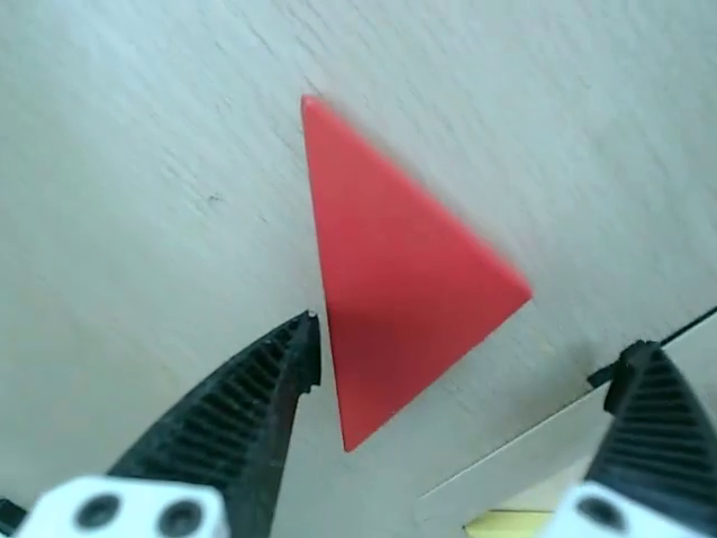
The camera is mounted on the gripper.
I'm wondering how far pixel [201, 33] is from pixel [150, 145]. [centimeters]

2.8 cm

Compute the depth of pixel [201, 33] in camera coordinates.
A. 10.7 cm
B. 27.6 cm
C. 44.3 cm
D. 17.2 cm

A

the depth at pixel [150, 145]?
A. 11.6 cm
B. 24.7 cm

A

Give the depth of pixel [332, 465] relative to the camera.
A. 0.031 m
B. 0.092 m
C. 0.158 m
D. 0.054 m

C

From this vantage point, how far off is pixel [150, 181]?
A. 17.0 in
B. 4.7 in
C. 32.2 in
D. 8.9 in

B

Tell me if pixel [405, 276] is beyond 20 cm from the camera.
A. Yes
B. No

B

